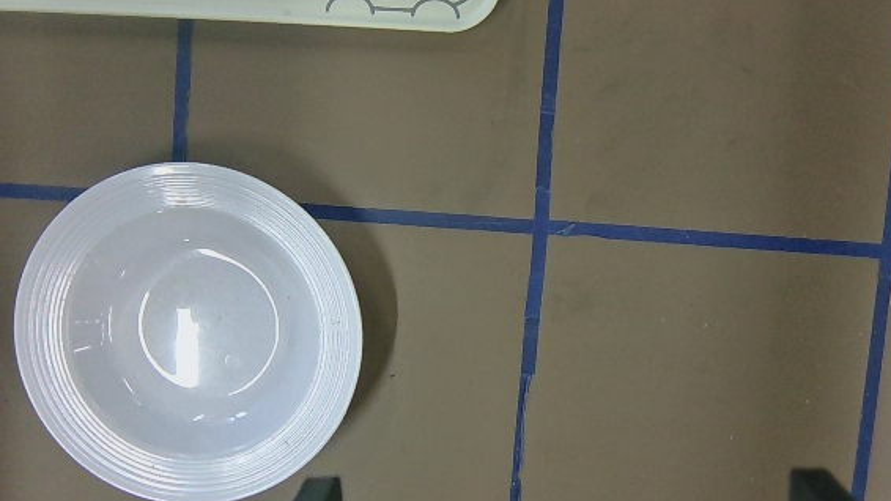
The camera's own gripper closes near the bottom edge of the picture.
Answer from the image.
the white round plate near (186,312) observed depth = 19 inches
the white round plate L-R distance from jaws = 9 inches left
